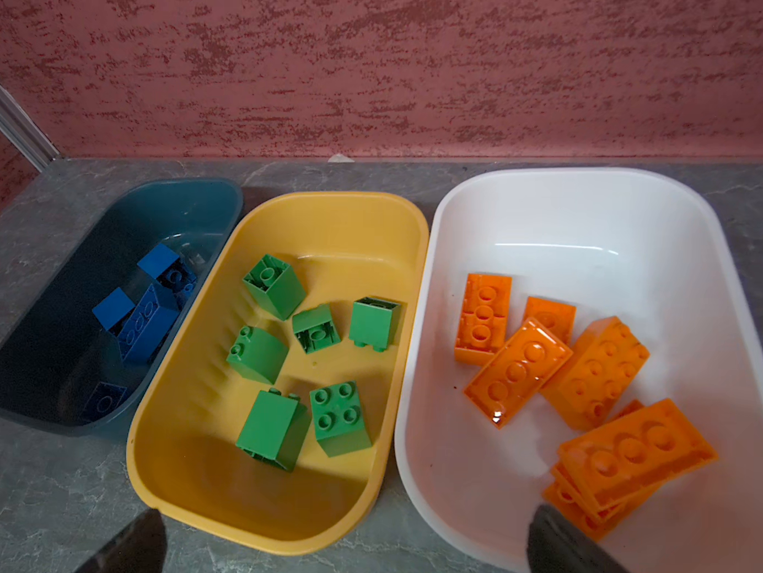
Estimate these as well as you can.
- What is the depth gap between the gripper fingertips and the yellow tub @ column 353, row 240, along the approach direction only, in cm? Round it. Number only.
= 27
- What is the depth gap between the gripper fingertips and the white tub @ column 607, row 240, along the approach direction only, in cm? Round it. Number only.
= 22
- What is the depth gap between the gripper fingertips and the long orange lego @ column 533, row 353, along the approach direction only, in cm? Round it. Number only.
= 14
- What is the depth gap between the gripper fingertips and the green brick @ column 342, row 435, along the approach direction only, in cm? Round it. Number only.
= 11
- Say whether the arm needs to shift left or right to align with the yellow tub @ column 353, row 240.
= right
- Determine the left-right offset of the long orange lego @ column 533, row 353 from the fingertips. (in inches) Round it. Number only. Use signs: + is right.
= 5
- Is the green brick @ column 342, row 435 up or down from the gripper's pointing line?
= down
